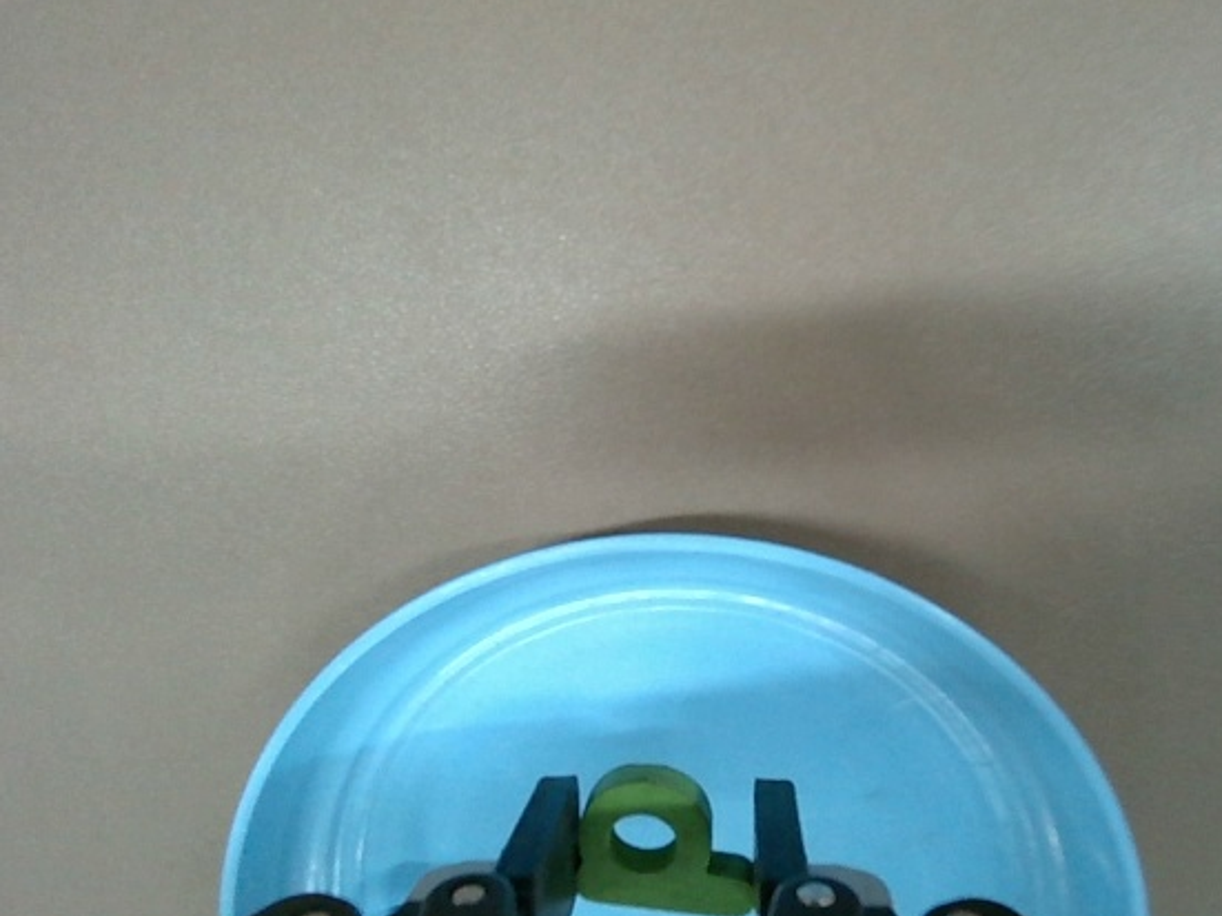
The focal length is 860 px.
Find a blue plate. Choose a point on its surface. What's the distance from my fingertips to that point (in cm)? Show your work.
Where the fingertips would meet: at (662, 857), depth ≈ 16.4 cm
Blue plate: at (737, 662), depth ≈ 19.0 cm
Forward = object depth - fingertip depth = 19.0 - 16.4 = 2.6 cm
Right of the fingertips ≈ 1.5 cm
Down from the fingertips ≈ -3.4 cm
Straight-line distance = √(forward² + right² + down²) = √(2.6² + 1.5² + (-3.4)²) = 4.5 cm
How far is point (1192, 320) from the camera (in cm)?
17.7
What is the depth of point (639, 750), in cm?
19.7
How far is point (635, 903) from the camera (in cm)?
15.0
